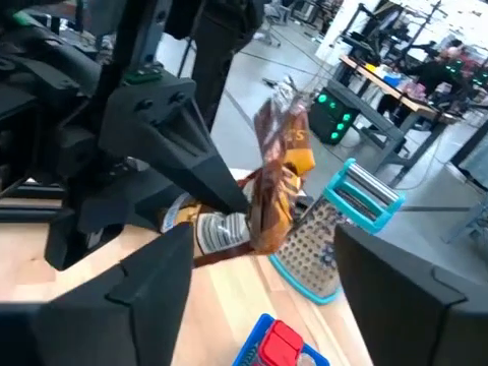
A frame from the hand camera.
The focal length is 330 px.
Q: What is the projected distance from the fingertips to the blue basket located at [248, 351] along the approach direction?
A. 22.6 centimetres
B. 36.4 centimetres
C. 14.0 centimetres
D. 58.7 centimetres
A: A.
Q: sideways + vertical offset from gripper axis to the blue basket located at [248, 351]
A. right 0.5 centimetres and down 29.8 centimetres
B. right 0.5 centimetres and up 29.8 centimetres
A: A.
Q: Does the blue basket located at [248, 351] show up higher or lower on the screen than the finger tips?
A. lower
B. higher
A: A.
